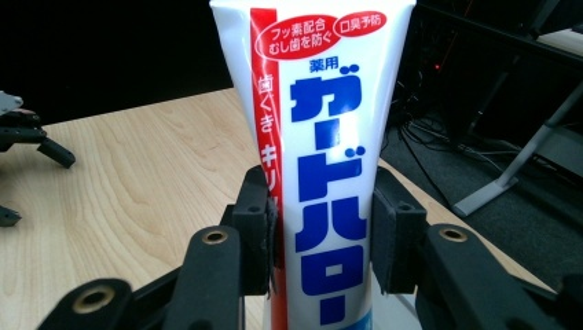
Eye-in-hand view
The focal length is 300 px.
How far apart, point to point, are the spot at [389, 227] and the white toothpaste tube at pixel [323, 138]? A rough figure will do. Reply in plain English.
I'd say 28 mm.
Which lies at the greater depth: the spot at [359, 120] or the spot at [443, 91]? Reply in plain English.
It would be the spot at [443, 91].
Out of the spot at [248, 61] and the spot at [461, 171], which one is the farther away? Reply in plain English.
The spot at [461, 171] is the more distant one.
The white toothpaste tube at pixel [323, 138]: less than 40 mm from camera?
no
